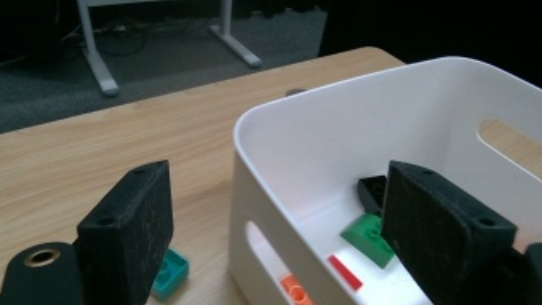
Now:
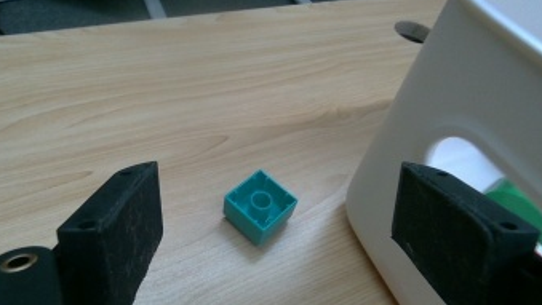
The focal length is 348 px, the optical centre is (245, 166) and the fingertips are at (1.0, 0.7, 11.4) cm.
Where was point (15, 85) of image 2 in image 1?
out of view
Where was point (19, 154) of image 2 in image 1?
out of view
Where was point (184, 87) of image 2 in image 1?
[106, 174]
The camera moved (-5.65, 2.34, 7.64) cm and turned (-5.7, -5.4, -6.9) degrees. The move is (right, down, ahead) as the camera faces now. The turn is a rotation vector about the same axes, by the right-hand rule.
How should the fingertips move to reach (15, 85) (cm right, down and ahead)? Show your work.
In image 1: out of view, so can't triangulate
Depth by eye ≈ 26.9 cm
Right of the camera ≈ -18.0 cm
Down from the camera ≈ -6.4 cm
From the fingertips = (right, down, depth) - fingertips = (-18.0, -6.4, 26.9) - (1.0, 0.7, 11.4) = (-19.0, -7.1, 15.5) cm
Between the fingers? no
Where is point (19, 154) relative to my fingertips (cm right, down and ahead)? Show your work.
In image 1: out of view, so can't triangulate
Depth by eye ≈ 23.0 cm
Right of the camera = (x - centre x) · depth / focal length = (19 - 245) · 23.0 / 348 = -14.9 cm
Down from the camera = (y - centre y) · depth / focal length = (154 - 166) · 23.0 / 348 = -0.8 cm
From the fingertips = (right, down, depth) - fingertips = (-14.9, -0.8, 23.0) - (1.0, 0.7, 11.4) = (-15.9, -1.5, 11.6) cm
Between the fingers? no
